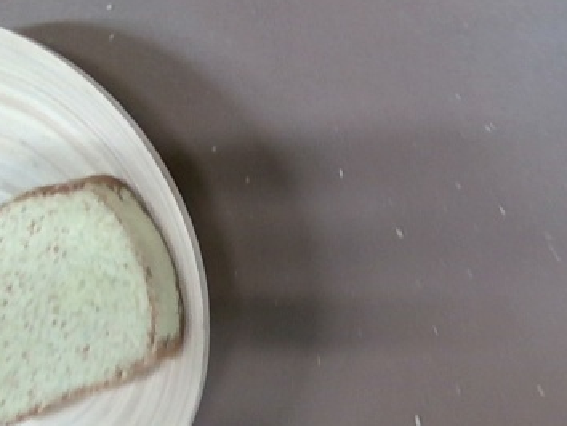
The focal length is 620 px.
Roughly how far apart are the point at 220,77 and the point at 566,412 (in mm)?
273

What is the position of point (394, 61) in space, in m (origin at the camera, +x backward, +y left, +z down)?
(-0.327, -0.059, -0.080)

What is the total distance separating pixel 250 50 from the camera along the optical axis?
1.144 ft

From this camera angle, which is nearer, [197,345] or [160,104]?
[197,345]

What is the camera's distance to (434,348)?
1.142 ft

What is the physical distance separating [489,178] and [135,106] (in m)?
0.205

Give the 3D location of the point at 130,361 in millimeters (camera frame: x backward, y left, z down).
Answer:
(-333, 79, 78)

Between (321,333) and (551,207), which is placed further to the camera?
(321,333)

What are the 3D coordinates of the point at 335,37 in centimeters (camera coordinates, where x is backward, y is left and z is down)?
(-33.4, -2.8, -9.3)

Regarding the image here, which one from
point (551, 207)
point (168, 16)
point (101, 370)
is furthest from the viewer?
point (168, 16)

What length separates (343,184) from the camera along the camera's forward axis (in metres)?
0.347

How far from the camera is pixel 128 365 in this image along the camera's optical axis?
1.100ft

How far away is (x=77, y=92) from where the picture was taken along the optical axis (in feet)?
1.110

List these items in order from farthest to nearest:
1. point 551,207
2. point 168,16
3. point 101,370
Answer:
point 168,16 → point 101,370 → point 551,207

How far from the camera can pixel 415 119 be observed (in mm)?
329

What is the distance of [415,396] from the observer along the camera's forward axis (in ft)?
1.170

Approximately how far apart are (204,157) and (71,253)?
90 millimetres

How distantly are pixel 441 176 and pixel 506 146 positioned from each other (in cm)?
3.8

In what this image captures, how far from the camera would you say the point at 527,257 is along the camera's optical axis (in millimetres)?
324

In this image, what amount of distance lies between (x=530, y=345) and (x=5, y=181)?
0.314m

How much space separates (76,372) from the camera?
341 millimetres

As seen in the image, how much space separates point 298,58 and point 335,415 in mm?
212

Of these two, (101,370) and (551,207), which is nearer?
(551,207)
